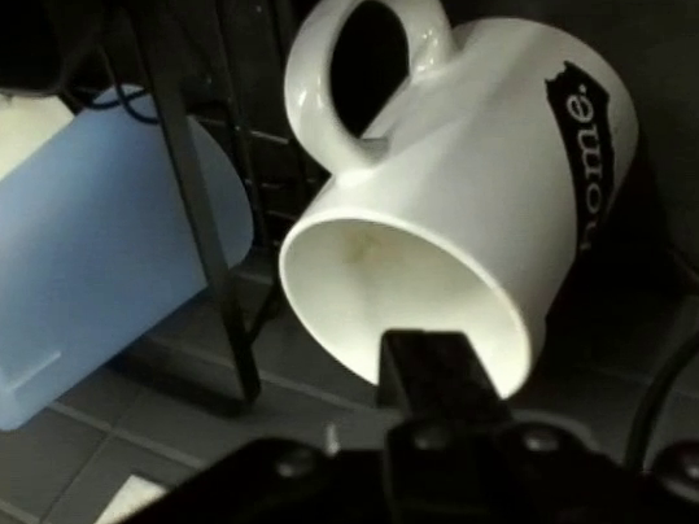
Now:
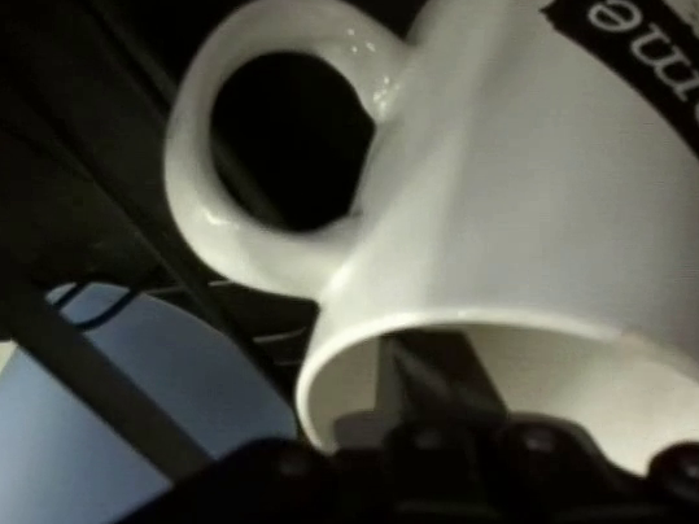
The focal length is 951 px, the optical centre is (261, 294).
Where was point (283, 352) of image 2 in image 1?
[267, 195]
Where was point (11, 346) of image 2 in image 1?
[74, 113]
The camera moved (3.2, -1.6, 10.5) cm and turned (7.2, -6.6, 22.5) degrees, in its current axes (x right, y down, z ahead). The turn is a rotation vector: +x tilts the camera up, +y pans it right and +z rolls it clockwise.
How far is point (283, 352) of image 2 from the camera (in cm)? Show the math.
Match in image 1: (267, 195)
Lens distortion: small
Corrected for the turn = (267, 195) rotated by (-7.2, 6.6, -22.5) degrees = (359, 296)
Shift in x = 359 - 283 = 76 px
Pixels from centre = 359 - 261 = 98 px
Depth = (focal length × move right - pixels from centre × move ahead) / shift = (951 × 3.2 - 98 × 10.5) / 76 = (3043.2 - 1029) / 76 = 2014.2 / 76 = 26.5 cm
